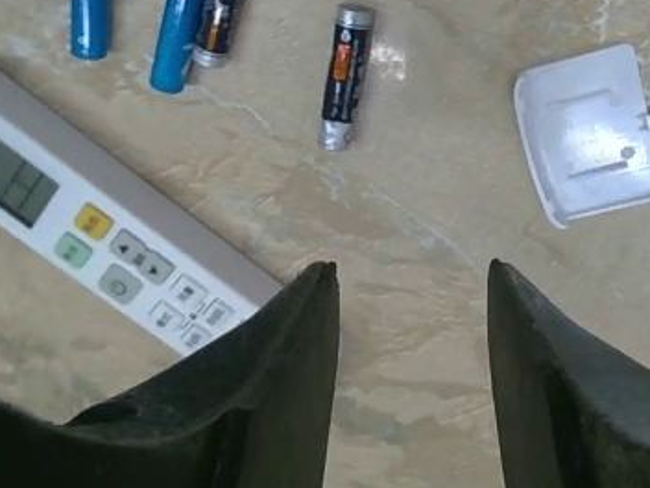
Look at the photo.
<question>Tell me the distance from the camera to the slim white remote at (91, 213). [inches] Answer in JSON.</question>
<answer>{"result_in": 9.1}</answer>
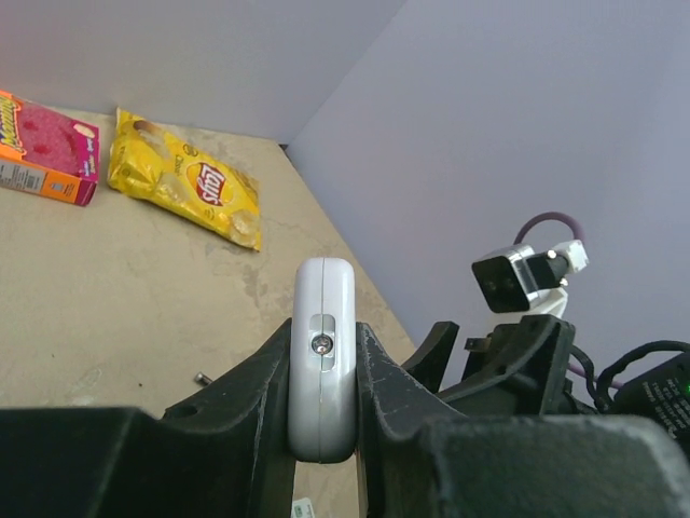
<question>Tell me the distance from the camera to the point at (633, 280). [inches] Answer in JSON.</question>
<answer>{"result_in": 25.3}</answer>
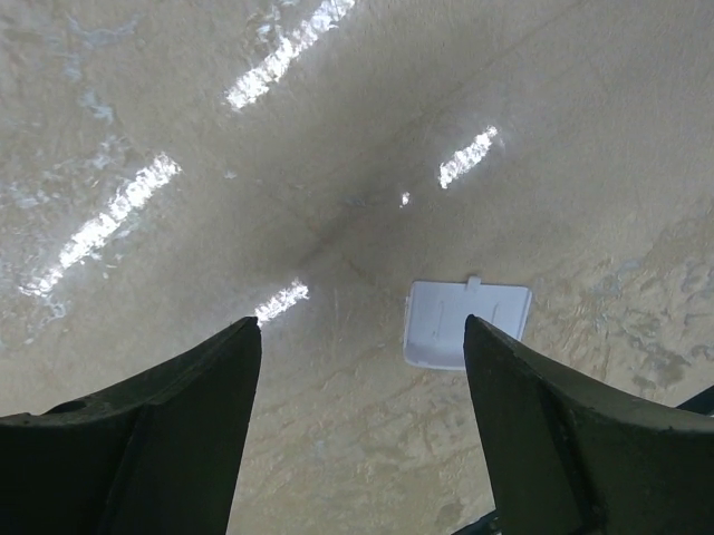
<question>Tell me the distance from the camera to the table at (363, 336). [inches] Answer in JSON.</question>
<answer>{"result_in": 7.2}</answer>
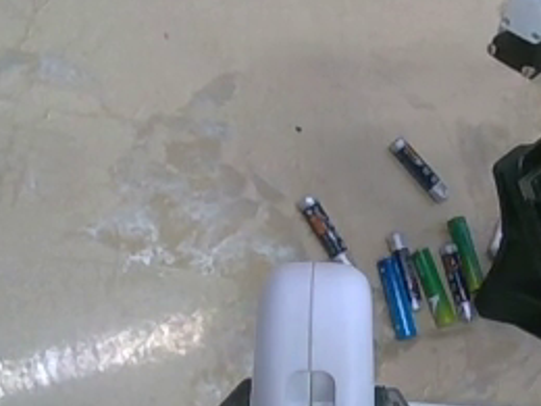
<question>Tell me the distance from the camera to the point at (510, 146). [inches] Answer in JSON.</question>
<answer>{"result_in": 19.8}</answer>
